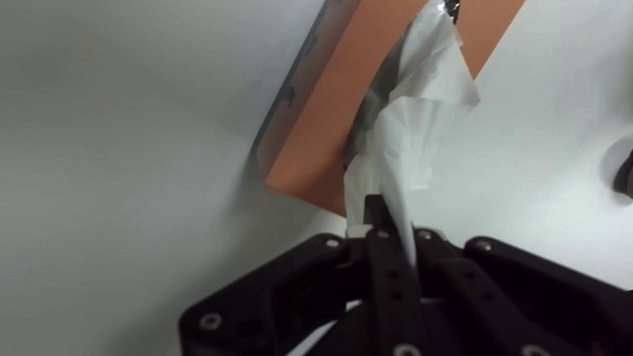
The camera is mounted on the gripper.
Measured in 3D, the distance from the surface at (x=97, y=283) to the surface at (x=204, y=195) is 16.4 centimeters.
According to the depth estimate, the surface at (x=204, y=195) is 40.7 centimeters from the camera.
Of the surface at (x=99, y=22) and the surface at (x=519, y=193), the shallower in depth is the surface at (x=99, y=22).
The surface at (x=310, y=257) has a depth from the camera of 11.1 centimeters.
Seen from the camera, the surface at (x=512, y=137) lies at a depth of 47.1 centimeters.
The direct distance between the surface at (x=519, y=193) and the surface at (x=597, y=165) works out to 12.5 centimeters.
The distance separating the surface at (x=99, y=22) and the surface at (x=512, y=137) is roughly 47.9 centimeters.
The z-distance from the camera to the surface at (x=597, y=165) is 52.3 centimeters.
